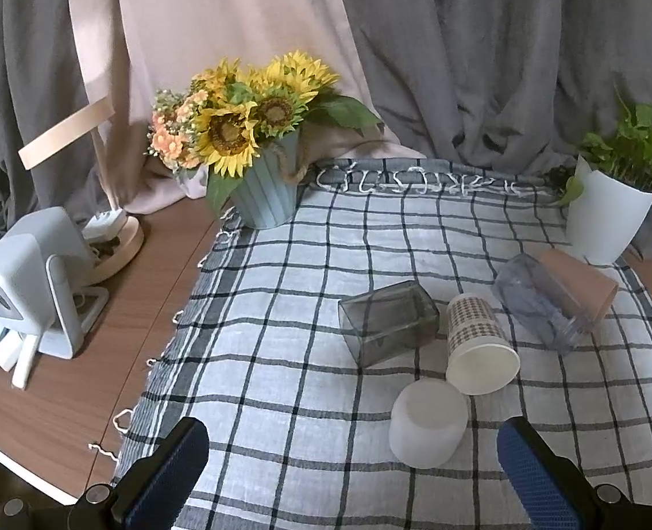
**Locate the table with one point. Write "NOT_FOUND" for anything that's not in the picture.**
(69, 418)

**Find the distance between the whole checked cloth near (299, 389) and the camera. In inches, please. Leave out the unit. Write "NOT_FOUND" for anything that's not in the picture.**
13.9

**Give the depth of the sunflowers near (248, 114) relative to the camera. In inches, please. Leave out the unit. Write "NOT_FOUND" for anything that's not in the picture.**
14.8

